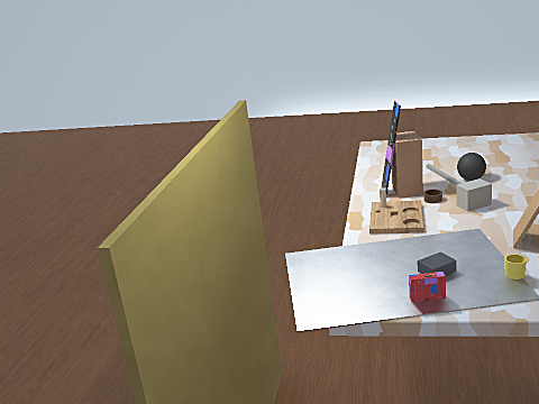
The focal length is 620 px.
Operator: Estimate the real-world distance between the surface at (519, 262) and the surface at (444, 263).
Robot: About 12.5cm
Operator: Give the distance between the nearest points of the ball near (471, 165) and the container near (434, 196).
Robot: About 9.6cm
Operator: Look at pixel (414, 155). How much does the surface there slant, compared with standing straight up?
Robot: About 0°
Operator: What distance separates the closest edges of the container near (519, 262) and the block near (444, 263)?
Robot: About 7.9cm
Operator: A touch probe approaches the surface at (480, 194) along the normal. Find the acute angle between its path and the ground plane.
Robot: About 1°
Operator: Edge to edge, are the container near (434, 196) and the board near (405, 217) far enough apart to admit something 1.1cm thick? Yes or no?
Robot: Yes
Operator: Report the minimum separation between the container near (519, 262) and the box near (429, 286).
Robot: About 11.9cm
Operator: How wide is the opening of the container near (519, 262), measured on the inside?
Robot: About 3.0cm
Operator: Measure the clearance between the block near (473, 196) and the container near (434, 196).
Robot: About 3.9cm
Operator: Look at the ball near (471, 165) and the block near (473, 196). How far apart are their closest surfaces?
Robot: About 8.7cm
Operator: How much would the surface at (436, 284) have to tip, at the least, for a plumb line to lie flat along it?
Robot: About 0°
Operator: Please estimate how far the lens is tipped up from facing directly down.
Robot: About 68°
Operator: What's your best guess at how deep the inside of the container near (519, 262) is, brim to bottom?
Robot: About 2.7cm
